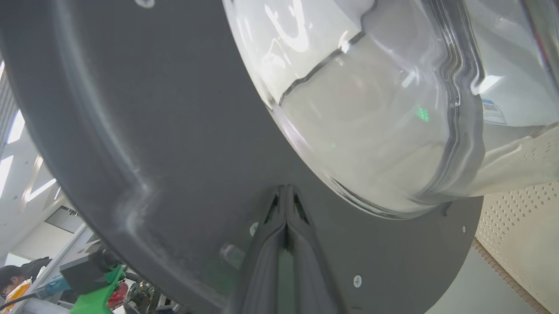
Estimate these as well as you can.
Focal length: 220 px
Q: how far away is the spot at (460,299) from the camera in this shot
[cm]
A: The spot at (460,299) sits about 40.3 cm away.
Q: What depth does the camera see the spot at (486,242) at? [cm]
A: I'd estimate 34.9 cm.
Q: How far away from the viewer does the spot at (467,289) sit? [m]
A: 0.405 m.
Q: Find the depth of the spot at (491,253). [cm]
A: Approximately 36.0 cm.
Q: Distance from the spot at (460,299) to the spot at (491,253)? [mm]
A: Approximately 121 mm.
